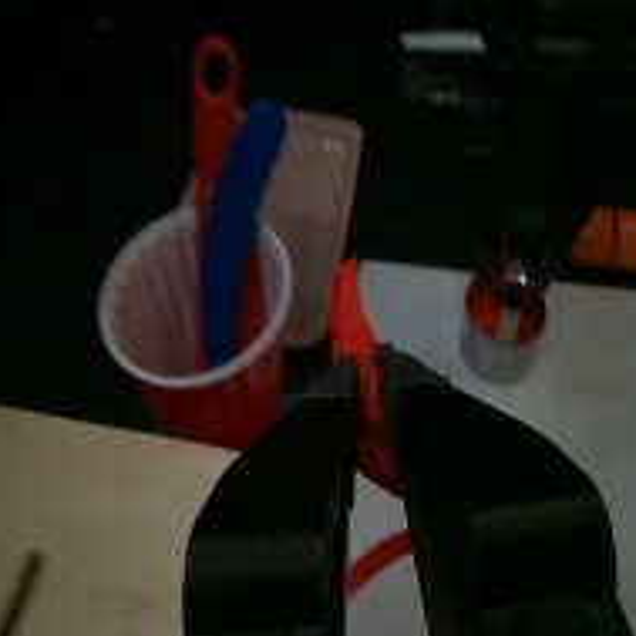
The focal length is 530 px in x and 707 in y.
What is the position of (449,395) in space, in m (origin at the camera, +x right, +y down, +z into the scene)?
(0.027, 0.012, 0.106)

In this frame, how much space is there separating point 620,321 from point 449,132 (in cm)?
18.7

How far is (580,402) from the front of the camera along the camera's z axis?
0.318 metres

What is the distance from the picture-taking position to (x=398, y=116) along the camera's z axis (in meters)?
0.467

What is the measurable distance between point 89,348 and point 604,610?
1.188 ft

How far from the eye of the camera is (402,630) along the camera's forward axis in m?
0.260

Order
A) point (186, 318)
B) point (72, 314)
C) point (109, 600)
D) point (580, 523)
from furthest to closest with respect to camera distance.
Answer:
point (72, 314) → point (186, 318) → point (109, 600) → point (580, 523)

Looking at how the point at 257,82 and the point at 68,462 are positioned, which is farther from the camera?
the point at 257,82

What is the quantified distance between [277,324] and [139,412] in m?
0.149

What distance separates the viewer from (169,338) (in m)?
0.278

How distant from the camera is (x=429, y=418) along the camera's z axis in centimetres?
9.8

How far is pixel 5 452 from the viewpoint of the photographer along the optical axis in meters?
0.216

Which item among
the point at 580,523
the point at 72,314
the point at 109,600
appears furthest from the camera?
the point at 72,314

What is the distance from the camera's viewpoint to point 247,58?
0.526m

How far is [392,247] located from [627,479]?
19.3 cm

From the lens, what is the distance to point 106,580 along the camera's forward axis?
19.1cm

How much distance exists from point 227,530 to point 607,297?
1.158 ft

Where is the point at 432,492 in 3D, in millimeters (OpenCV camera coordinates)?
(20, 23, 93)

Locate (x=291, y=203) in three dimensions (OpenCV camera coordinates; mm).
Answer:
(-21, -69, 425)

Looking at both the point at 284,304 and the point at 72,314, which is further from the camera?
the point at 72,314

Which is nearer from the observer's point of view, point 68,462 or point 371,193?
point 68,462

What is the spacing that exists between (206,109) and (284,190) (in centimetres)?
18.9

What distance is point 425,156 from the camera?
440 millimetres
